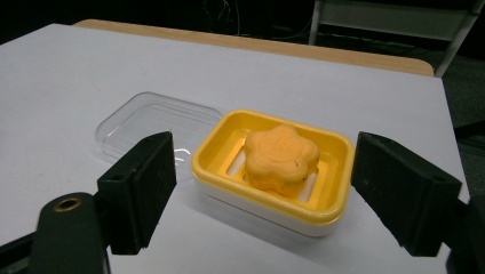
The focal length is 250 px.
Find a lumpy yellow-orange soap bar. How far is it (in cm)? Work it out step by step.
Location: (281, 153)
Endpoints: (244, 149), (315, 168)
Apparent size = √((315 − 244)² + (168 − 149)²) = 73 px
Physical size ≈ 6.1 cm
Depth = focal length × physical size / apparent size = 250 × 6.1 / 73 = 20.9 cm
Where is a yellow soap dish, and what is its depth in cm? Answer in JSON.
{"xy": [309, 212], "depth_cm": 17.5}
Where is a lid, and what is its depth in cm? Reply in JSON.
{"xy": [153, 113], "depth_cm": 32.0}
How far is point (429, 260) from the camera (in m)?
0.183
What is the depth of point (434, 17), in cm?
128.8
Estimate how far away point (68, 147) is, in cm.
28.5
